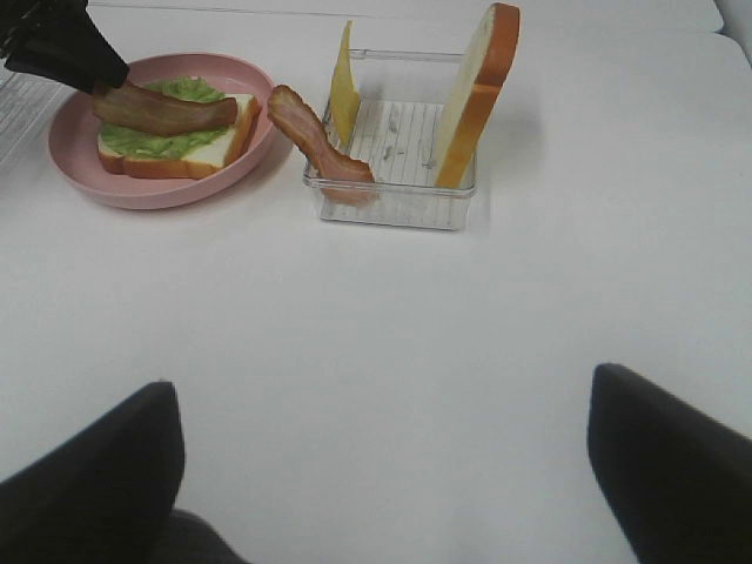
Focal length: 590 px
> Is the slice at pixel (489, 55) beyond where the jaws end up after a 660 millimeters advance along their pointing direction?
Nope.
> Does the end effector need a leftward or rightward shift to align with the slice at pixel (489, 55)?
For the slice at pixel (489, 55), it's right.
